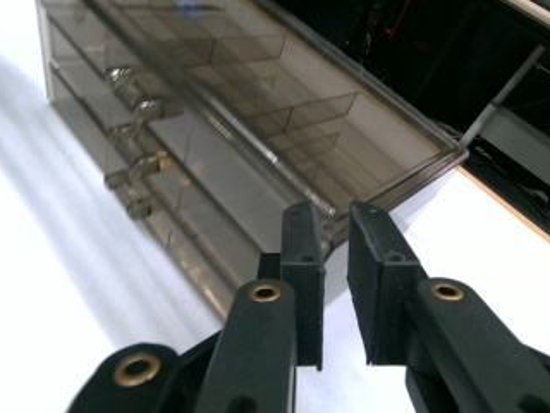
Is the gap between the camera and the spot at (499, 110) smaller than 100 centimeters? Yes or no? No
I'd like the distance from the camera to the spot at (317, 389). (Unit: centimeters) 19.5 centimeters
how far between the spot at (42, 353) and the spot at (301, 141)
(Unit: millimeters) 164 millimeters
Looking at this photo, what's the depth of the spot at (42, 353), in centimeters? 17.2 centimeters
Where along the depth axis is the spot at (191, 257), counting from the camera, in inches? 7.9 inches
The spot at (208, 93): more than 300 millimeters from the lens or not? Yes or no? No
